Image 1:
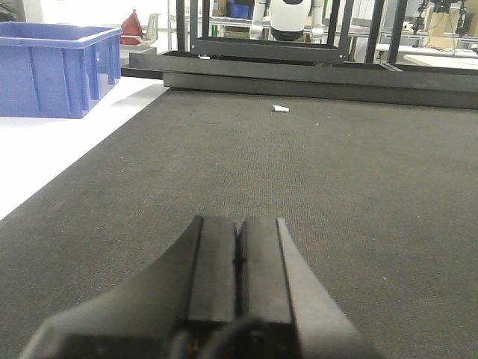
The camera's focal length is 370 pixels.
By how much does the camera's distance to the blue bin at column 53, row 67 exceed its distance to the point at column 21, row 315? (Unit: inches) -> 19.6 inches
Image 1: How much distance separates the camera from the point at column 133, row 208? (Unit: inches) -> 16.3 inches
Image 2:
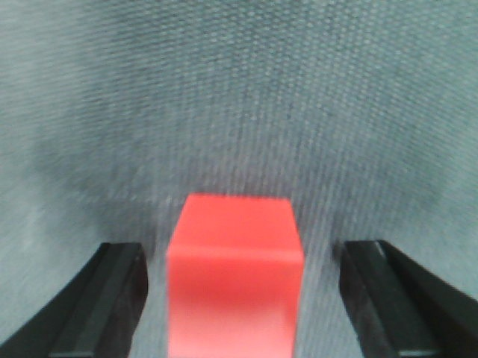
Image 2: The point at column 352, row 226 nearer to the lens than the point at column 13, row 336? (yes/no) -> no
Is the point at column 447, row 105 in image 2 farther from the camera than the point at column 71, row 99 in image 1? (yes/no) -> no
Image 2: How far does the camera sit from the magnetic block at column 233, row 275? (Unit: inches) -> 3.5 inches
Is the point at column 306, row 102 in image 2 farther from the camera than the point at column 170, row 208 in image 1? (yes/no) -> no
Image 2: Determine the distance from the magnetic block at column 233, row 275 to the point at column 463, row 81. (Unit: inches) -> 3.1 inches
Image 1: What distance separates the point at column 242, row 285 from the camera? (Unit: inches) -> 3.2 inches
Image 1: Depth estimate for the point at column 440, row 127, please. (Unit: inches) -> 30.7 inches
